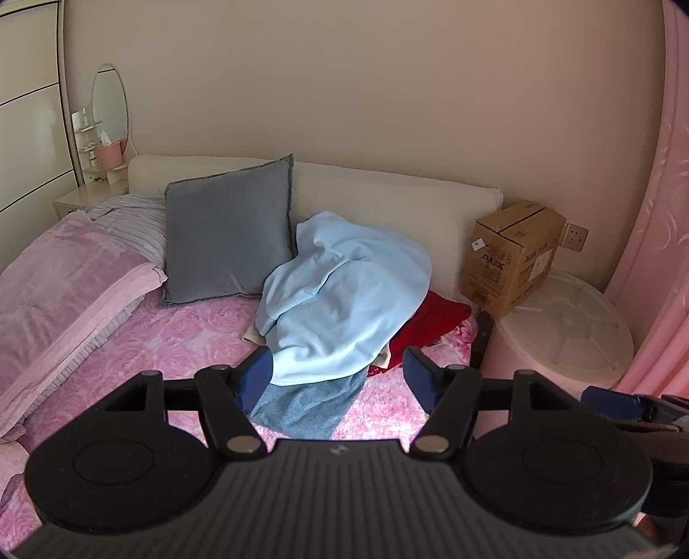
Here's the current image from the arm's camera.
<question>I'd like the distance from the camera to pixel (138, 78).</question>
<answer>111.1 cm.</answer>
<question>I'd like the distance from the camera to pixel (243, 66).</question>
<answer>96.1 cm.</answer>
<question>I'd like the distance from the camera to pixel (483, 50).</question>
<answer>69.2 cm.</answer>
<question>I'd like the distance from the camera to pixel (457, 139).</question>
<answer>87.1 cm.</answer>
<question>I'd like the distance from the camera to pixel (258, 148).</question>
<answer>112.4 cm.</answer>
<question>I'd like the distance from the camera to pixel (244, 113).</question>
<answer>106.4 cm.</answer>
